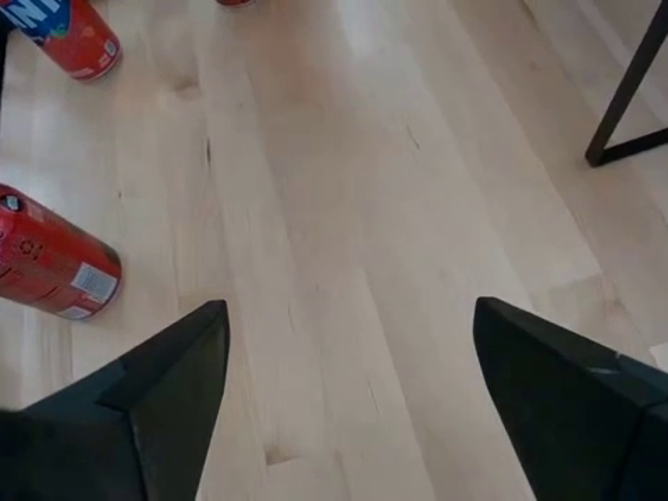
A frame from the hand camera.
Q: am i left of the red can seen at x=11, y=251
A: no
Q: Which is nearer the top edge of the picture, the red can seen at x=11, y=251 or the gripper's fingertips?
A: the red can seen at x=11, y=251
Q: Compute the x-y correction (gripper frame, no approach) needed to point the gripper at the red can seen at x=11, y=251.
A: 18.7cm to the left / 3.9cm down
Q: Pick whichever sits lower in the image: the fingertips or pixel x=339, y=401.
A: pixel x=339, y=401
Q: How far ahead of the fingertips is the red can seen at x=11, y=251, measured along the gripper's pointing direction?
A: approx. 15.3cm
